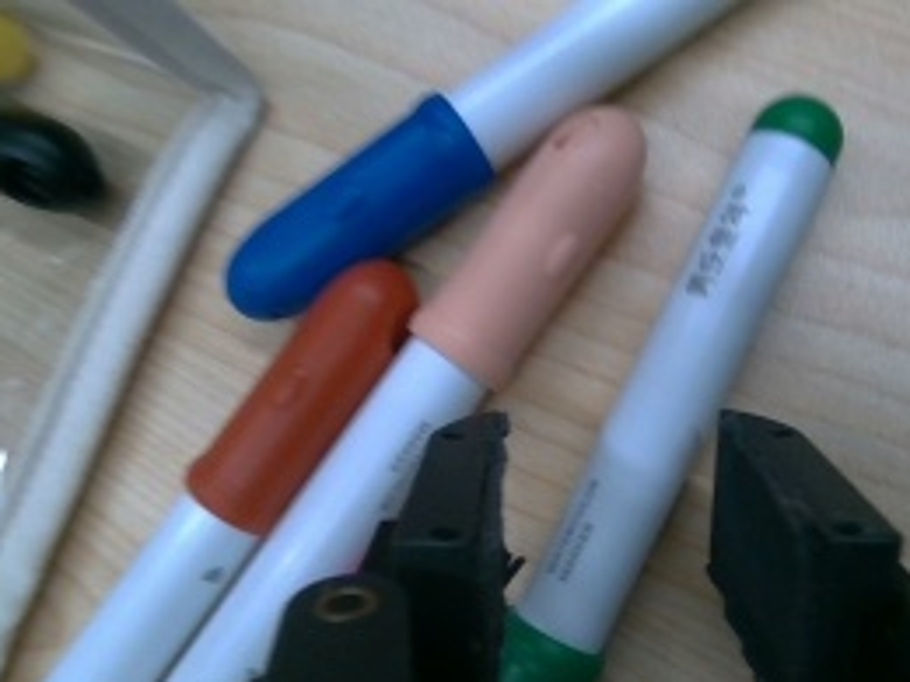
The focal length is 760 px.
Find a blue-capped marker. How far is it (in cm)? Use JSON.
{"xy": [470, 131], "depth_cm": 11.8}
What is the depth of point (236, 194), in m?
0.139
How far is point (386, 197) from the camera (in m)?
0.120
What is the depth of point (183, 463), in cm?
13.4
